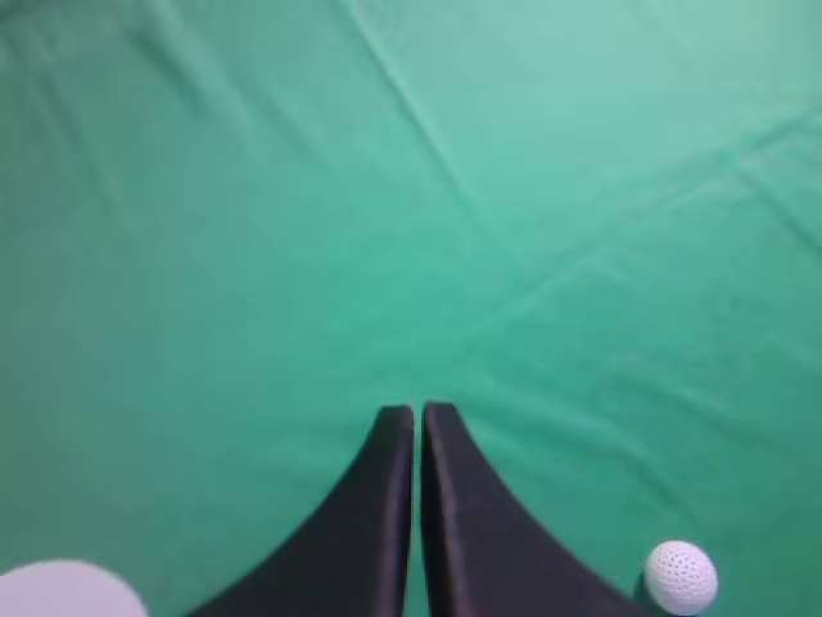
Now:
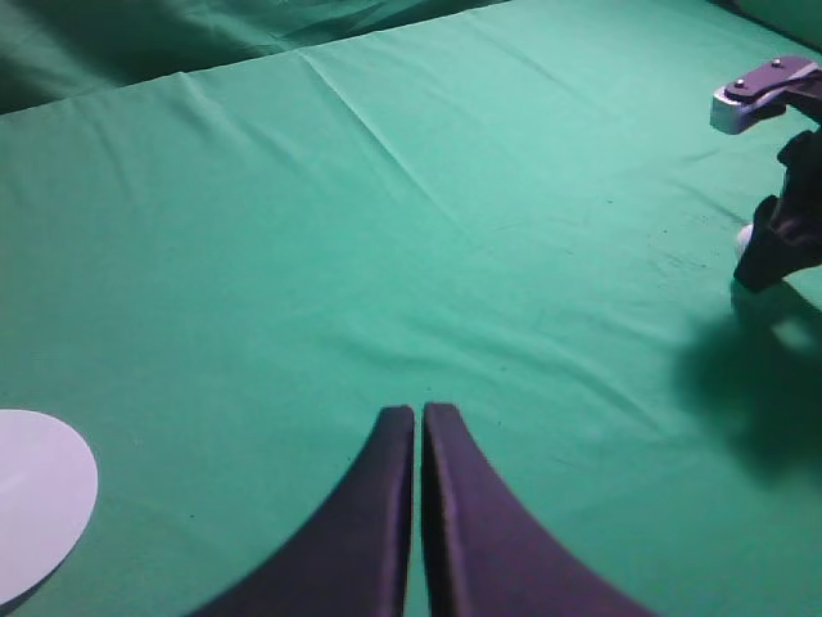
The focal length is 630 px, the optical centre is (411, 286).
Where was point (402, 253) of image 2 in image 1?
[446, 300]
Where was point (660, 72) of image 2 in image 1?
out of view
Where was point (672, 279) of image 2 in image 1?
[732, 334]
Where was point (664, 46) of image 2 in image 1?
out of view
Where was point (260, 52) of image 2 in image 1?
out of view
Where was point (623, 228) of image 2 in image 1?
[687, 257]
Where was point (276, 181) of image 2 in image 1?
[291, 183]
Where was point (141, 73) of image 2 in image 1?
out of view
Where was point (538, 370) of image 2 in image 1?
[591, 461]
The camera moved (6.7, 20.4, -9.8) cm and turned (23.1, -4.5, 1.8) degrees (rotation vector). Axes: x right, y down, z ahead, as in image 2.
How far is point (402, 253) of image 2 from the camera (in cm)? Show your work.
In image 1: (446, 300)
Lens distortion: small
Without the rotation = (446, 300) rotated by (-23.1, 4.5, -1.8) degrees = (507, 571)
Shift in y = 571 - 253 = 318 px
Pixels from centre = 571 - 286 = 285 px
Depth = (focal length * move down - pixels from centre * move ahead) / shift = (630 * 20.4 - 285 * (-9.8)) / 318 = (12852 - (-2793)) / 318 = 15645 / 318 = 49.2 cm
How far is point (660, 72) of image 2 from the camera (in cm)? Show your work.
In image 1: out of view, so can't triangulate
Depth: about 70.5 cm
